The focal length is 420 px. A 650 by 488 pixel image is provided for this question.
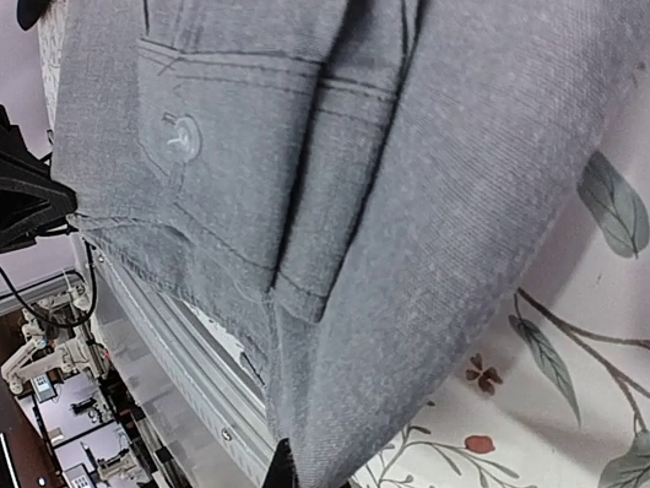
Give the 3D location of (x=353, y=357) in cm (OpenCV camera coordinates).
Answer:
(0.6, 2.5, 9.0)

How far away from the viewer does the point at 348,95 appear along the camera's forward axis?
0.09 m

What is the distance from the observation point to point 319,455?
82mm

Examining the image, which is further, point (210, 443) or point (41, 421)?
point (41, 421)

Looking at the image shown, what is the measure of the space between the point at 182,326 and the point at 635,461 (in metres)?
0.27

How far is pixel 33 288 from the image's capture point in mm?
688

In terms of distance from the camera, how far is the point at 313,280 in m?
0.11

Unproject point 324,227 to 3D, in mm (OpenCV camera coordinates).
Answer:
(0, -4, 105)

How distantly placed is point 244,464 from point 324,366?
0.24 m

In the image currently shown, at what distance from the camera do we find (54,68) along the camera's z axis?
1.375 feet

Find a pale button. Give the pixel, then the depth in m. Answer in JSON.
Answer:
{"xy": [175, 136], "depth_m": 0.144}

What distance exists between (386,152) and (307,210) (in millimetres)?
29

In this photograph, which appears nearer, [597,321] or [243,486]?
[597,321]

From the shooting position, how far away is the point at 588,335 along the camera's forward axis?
0.07m

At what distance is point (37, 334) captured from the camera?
1.10m

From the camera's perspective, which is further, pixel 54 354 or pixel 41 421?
pixel 41 421

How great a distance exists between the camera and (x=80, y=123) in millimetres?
185

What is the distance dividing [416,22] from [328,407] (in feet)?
0.28
